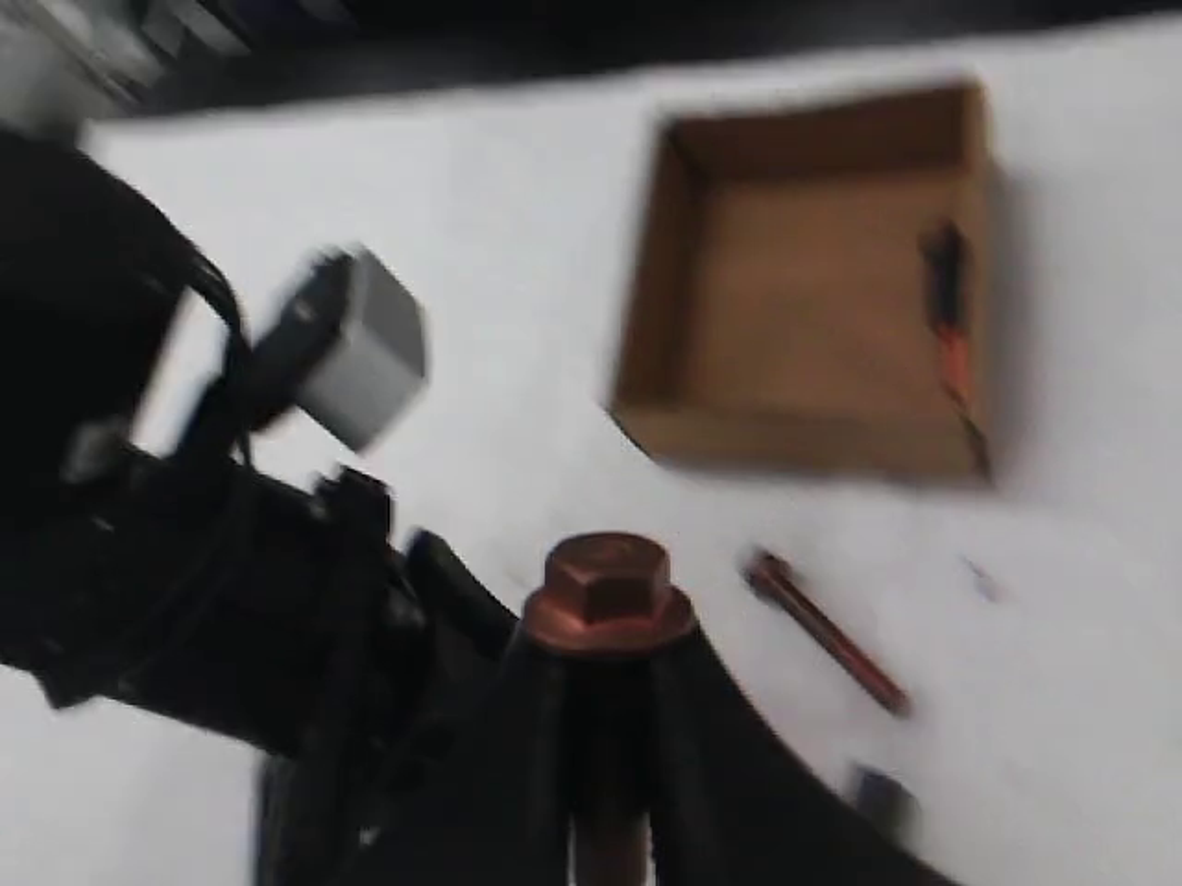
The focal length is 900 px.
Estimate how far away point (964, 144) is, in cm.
41.9
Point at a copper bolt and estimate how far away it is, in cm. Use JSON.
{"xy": [606, 593], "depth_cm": 10.0}
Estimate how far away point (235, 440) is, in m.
0.233
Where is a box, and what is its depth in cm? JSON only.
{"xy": [815, 277], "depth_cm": 44.4}
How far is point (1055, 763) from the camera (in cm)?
31.8
